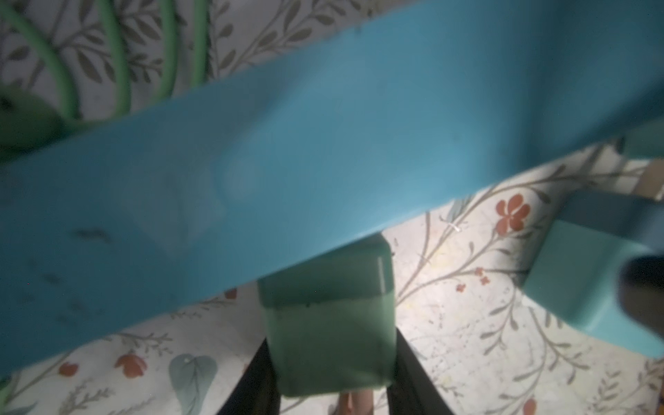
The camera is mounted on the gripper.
Checking: how far is the spot at pixel 79,71 from my camera right now, in millimeters? No need to be exact.
75 mm

Which one's further back, the spot at pixel 423,339 or the spot at pixel 68,131?
the spot at pixel 423,339

Say the depth of the spot at pixel 490,396. (in millimeters) No need to be exact.
111 mm

what depth is the spot at pixel 458,222 at
(in millimeters) No need to be exact.
93 mm

Give me the depth of the spot at pixel 255,313. (in millimeters) No need to be exact.
95 mm

What's the camera's distance to the spot at pixel 111,53, in millimeters? No need to be exact.
75 mm

Give me the direct distance from the spot at pixel 255,313 to the spot at pixel 68,131. (in millimeters) No need to be exact.
87 mm

